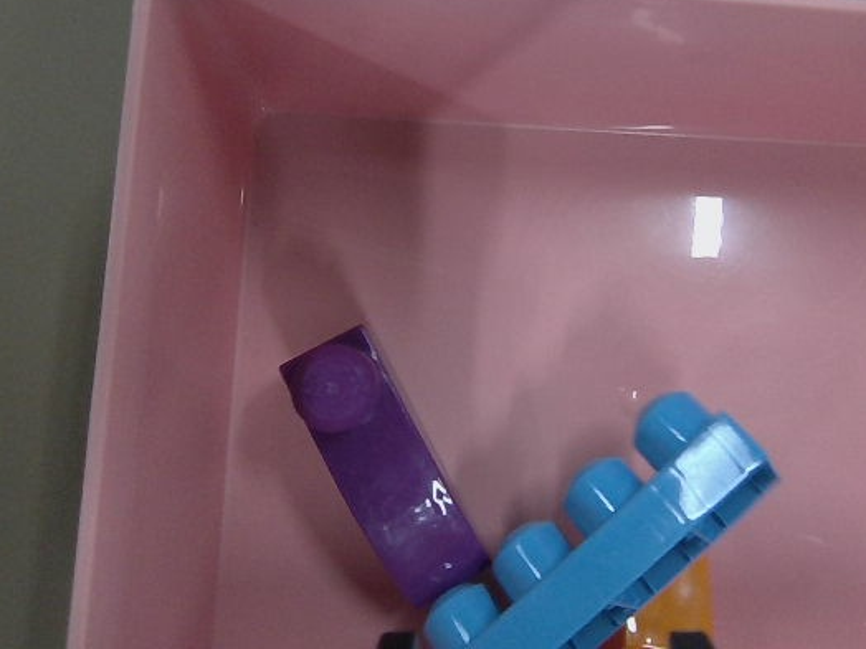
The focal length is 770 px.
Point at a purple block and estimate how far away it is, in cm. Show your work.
Pixel: (392, 483)
Edge pixels: (341, 490), (427, 445)
Apparent size = √((427 - 341)² + (490 - 445)²) = 97 px
Real size ≈ 3.2 cm
Depth = focal length · real size / apparent size = 770 · 3.2 / 97 = 25.4 cm
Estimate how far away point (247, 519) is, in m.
0.279
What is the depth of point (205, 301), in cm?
26.2
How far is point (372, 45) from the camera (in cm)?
26.1
